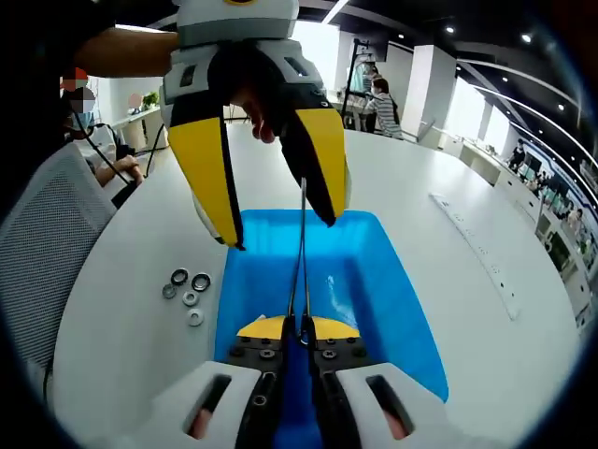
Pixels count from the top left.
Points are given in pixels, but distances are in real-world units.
point (329, 311) → point (332, 87) length	4.189m.
point (332, 87) range from camera	3.146m.
estimated depth of point (354, 66)	1.299m.
distance camera to point (329, 311)	0.150m.
relative depth point (363, 340) wrt point (281, 369)	0.070m.
farther from camera (point (437, 170) vs point (413, 326))	Point (437, 170).
